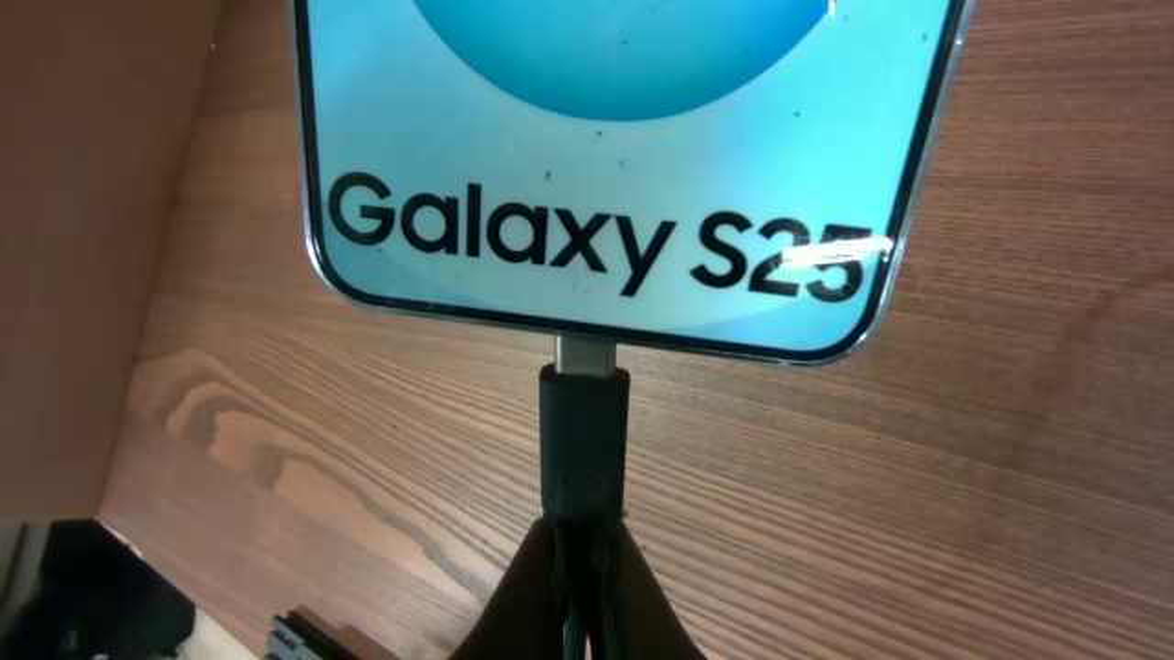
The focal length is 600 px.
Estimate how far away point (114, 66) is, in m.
0.665
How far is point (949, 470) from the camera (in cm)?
28.6
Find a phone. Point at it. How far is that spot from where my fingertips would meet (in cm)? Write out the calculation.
Where the fingertips would meet: pixel (579, 547), depth: about 9.5 cm
Phone: pixel (620, 171), depth: about 6.1 cm
Ahead = object depth - fingertip depth = 6.1 - 9.5 = -3.4 cm
Right of the fingertips: about 0.4 cm
Down from the fingertips: about -5.1 cm
Total distance = sqrt(ahead^2 + right^2 + down^2) = sqrt((-3.4)^2 + 0.4^2 + (-5.1)^2) = 6.1 cm
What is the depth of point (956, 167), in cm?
30.4
